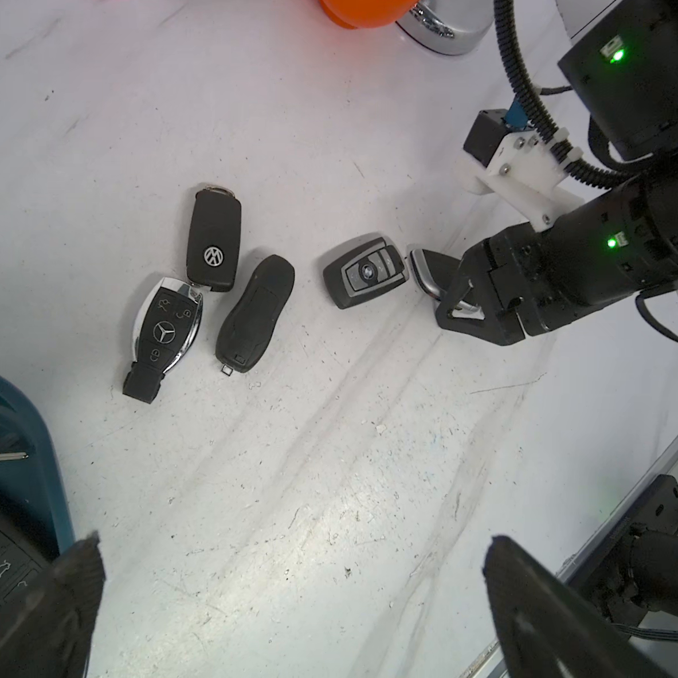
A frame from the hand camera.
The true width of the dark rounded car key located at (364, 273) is 37 millimeters.
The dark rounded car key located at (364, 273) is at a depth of 286 millimeters.
